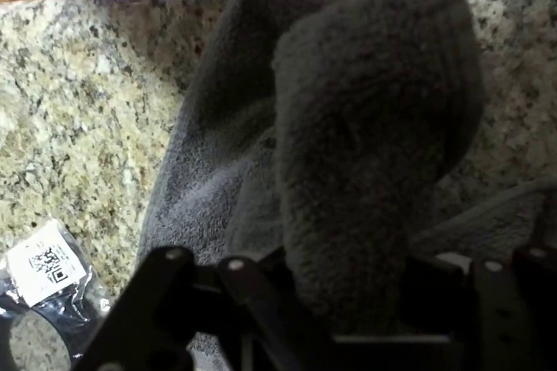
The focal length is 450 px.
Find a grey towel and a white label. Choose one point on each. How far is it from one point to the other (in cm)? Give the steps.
Grey towel: pixel (330, 109), depth ~ 11.5 cm
White label: pixel (43, 262), depth ~ 35.8 cm
Offset across the image ~ 20.0 cm
Depth offset = 35.8 - 11.5 = 24.3 cm
Distance = sqrt(offset across the image**2 + depth offset**2) = sqrt(20.0**2 + 24.3**2) = 31.5 cm
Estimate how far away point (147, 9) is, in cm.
31.3
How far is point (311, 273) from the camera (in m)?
0.121
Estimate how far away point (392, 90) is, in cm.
11.2
